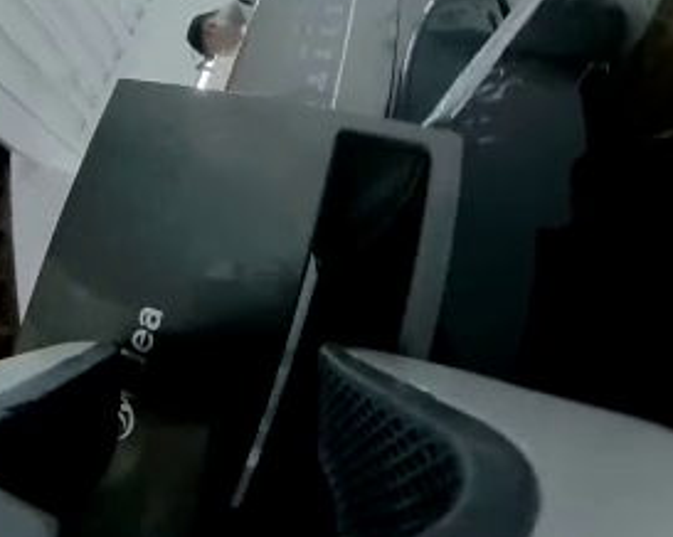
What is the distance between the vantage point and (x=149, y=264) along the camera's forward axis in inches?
3.95

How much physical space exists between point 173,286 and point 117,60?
3319 millimetres

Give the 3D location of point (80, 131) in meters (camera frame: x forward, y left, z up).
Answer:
(2.253, 1.928, 0.983)

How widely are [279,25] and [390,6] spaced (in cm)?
10.5

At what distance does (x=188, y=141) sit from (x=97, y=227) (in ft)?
0.130

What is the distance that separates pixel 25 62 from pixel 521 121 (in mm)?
2539

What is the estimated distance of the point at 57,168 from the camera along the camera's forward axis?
1.714 meters

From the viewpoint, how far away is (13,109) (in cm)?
132.6

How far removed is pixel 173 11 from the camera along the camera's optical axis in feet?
9.521

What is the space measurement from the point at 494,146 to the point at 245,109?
0.187 m

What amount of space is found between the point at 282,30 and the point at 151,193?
0.852 ft

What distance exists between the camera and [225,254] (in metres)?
0.103

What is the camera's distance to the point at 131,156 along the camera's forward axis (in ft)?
0.325

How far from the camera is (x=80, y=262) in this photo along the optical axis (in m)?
0.098

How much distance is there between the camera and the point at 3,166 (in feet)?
4.918

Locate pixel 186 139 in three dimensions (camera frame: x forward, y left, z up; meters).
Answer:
(0.101, 0.044, 0.038)

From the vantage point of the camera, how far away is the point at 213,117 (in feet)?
0.334

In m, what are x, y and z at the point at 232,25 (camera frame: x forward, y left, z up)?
(1.333, 0.394, 1.031)
